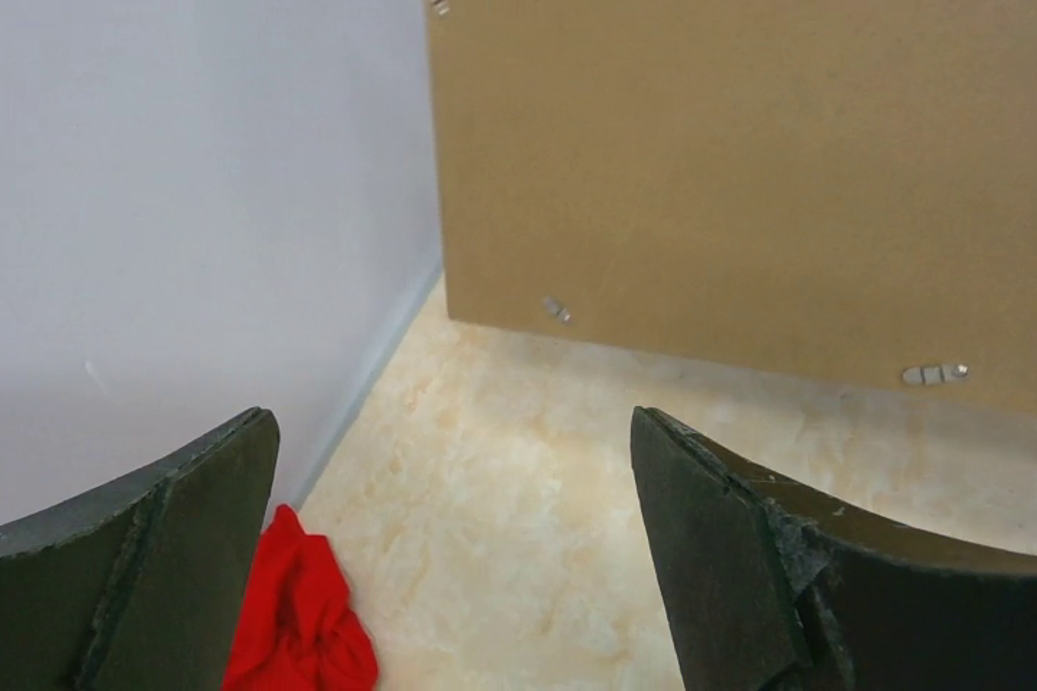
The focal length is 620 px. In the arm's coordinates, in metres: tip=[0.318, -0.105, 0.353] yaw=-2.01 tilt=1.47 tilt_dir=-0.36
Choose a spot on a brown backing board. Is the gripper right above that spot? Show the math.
Brown backing board: pixel (749, 172)
Going straight down, the gripper lands at: (806, 614)
Error right in the image ≈ 0.069 m, after correcting for the viewing angle (in raw pixels, the point is left of the landing spot)
Error up in the image ≈ 0.155 m
Image right, in the arm's axes = (cos(yaw), sin(yaw)) = (cos(-2.01), sin(-2.01)) = (-0.425, -0.905)
Image up, in the arm's axes = (-sin(yaw), cos(yaw)) = (0.905, -0.425)
Move = error right · image right + error up · image up = 0.069 · (-0.425, -0.905) + 0.155 · (0.905, -0.425) = (0.111, -0.128) m
New position = tip + move = (0.318, -0.105) + (0.111, -0.128) = (0.429, -0.233) m
Length of the move = √(0.111² + (-0.128)²) = 0.169 m
Lined up (within 0.02 m)? 0.169 ≥ 0.02, so no
